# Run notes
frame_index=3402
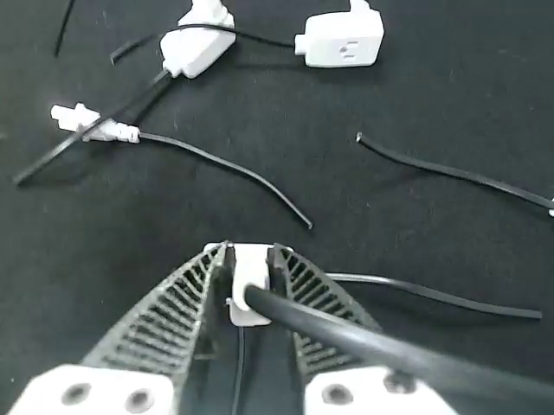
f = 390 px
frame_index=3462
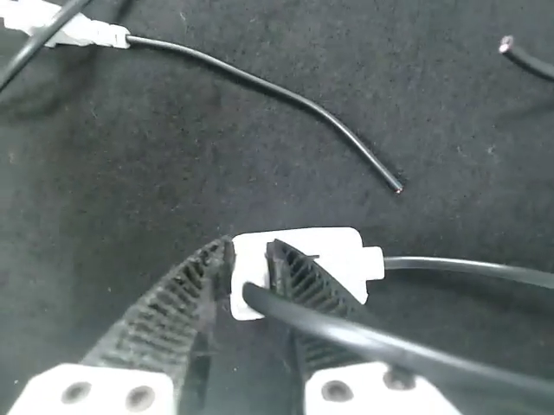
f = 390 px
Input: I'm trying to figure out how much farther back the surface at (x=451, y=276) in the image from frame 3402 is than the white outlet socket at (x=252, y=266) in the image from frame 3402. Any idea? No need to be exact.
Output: Around 9 centimetres, I think.
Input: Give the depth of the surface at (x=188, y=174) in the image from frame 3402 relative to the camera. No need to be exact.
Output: Close to 25 centimetres.
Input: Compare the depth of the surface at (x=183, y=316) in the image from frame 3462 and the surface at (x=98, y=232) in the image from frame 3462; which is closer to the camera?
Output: Should be the surface at (x=183, y=316) in the image from frame 3462.
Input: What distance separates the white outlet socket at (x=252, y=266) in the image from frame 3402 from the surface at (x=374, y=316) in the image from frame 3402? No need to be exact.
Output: They're about 11 centimetres apart.
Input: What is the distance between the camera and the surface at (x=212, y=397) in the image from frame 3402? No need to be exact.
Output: Close to 20 centimetres.
